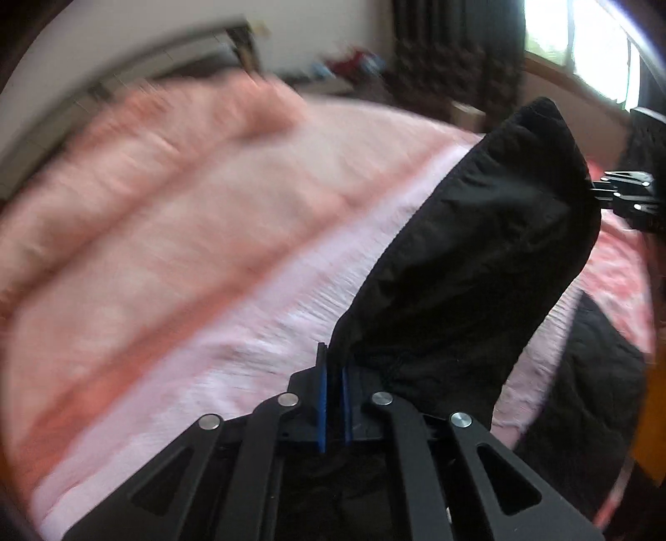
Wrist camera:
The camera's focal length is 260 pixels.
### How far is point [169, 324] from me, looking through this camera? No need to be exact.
roughly 275 millimetres

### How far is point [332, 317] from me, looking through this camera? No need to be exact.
roughly 263 millimetres

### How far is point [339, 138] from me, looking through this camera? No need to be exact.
roughly 557 millimetres

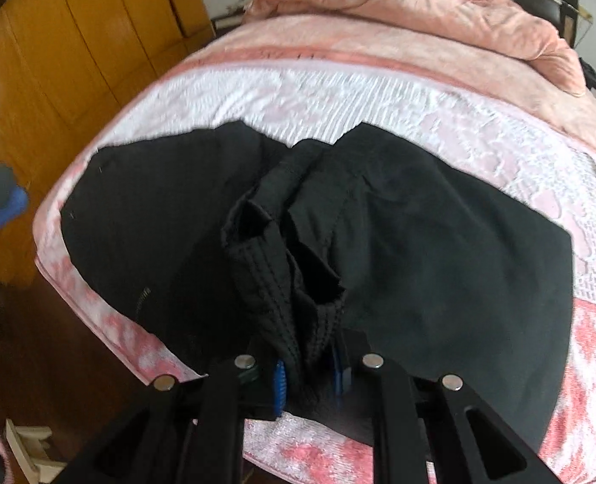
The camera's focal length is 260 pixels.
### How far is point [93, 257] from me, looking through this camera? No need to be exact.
roughly 232 millimetres

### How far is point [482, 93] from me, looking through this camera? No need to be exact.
roughly 349 millimetres

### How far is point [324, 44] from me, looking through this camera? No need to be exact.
roughly 522 millimetres

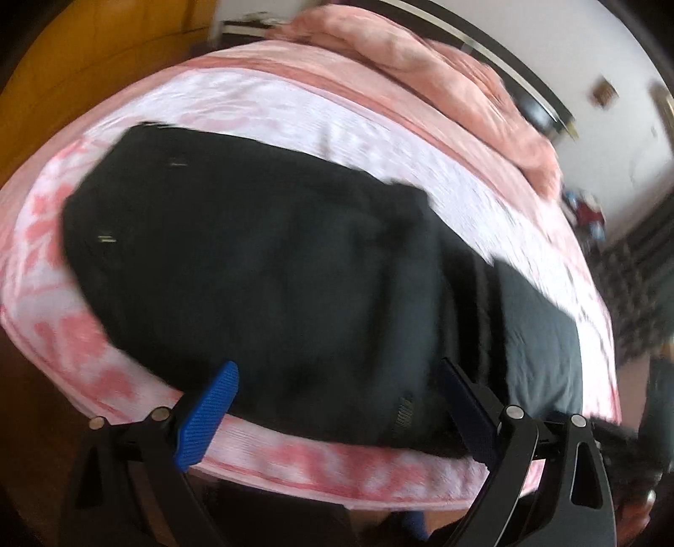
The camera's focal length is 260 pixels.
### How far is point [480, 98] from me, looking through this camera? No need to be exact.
roughly 650 millimetres

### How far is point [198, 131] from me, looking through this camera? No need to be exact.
roughly 174 millimetres

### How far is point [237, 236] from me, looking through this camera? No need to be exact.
roughly 146 millimetres

